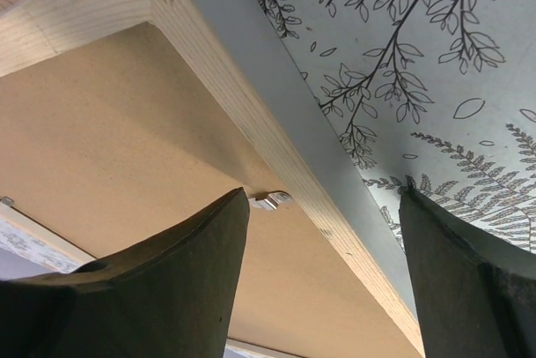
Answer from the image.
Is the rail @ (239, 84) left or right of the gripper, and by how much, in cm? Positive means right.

-2.2

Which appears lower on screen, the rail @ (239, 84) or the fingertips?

the fingertips

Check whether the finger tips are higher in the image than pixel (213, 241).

yes

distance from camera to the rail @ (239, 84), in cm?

9.9

